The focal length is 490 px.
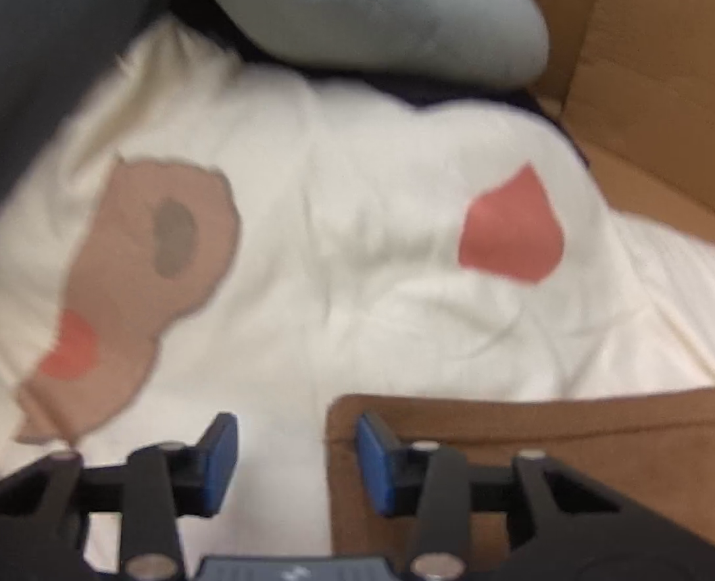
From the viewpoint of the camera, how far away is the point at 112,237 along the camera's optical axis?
18.7 cm

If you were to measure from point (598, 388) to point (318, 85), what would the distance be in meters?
0.211

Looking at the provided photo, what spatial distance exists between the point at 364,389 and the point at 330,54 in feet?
0.570

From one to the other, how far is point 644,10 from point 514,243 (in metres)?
0.294

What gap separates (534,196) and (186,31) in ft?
0.718

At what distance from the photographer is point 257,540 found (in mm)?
142

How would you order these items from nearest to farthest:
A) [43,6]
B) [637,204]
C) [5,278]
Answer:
[43,6], [5,278], [637,204]

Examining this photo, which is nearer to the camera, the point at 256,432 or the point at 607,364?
the point at 256,432

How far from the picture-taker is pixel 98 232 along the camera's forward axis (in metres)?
0.187

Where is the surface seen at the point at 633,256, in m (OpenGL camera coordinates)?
(0.173, 0.022, -0.265)

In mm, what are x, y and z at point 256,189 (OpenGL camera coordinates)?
(-41, 42, -195)

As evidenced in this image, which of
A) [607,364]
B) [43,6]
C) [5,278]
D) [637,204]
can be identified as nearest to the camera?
[43,6]

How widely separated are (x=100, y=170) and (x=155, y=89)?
0.193 ft

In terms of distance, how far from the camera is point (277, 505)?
15.1 cm

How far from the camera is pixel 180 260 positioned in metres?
0.186

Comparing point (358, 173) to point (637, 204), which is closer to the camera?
point (358, 173)

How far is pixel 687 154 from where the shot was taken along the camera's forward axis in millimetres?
359

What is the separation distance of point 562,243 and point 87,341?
0.746 feet

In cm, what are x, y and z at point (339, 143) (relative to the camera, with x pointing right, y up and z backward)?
(-0.7, 6.6, -20.9)

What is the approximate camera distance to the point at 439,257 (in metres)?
0.197

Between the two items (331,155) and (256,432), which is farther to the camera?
(331,155)

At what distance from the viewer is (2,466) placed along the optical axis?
0.146m

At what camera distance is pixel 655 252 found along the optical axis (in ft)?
0.894
